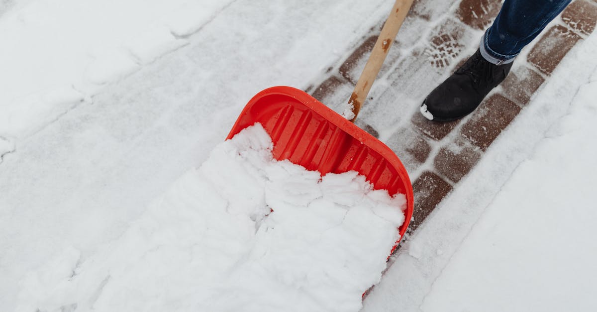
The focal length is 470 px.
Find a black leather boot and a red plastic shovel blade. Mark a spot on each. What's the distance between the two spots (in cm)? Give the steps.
Black leather boot: at (463, 89), depth ≈ 133.9 cm
Red plastic shovel blade: at (324, 142), depth ≈ 114.0 cm
Offset in the image plane ≈ 43.3 cm
Depth offset = 133.9 - 114.0 = 19.9 cm
Straight-line distance = √(offset in the image plane² + depth offset²) = √(43.3² + 19.9²) = 47.7 cm
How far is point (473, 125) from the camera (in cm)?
136.8
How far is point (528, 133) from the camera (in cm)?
135.3
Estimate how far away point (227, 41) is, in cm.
145.4
